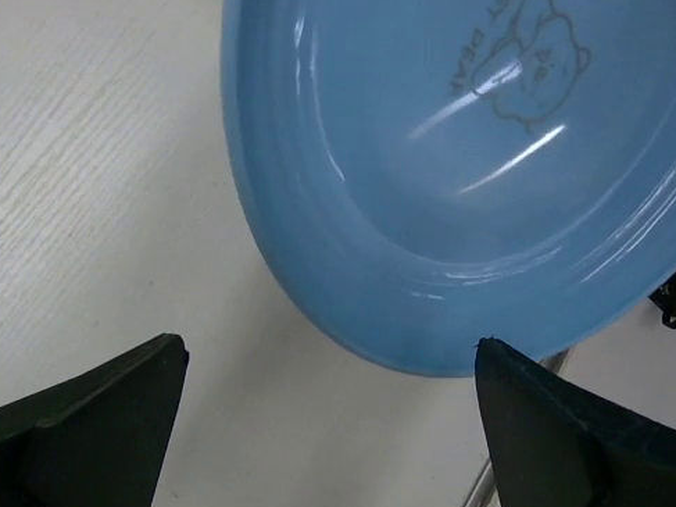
**Question:** What's the distance between the surface at (443, 278) and the surface at (622, 279)?
**Answer:** about 7.1 cm

**Question:** Camera distance of the plate seen at (496, 145)?
**Answer:** about 17.5 cm

**Question:** Tell me the distance from the camera to the surface at (385, 146).
**Answer:** about 15.7 cm

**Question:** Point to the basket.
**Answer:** basket not visible

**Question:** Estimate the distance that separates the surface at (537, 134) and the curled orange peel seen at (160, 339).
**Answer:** not found

